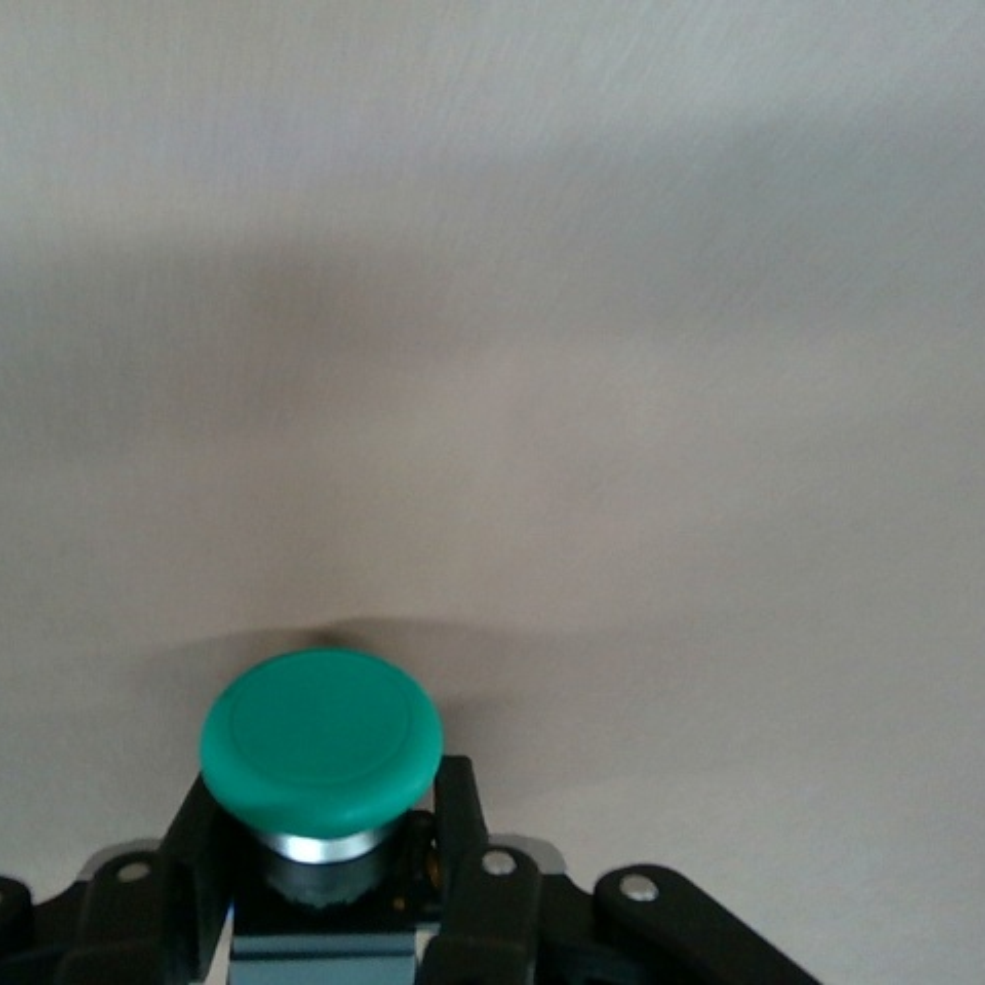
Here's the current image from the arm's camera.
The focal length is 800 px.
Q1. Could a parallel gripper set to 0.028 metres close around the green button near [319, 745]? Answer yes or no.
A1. No

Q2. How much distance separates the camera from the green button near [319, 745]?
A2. 13.6 centimetres

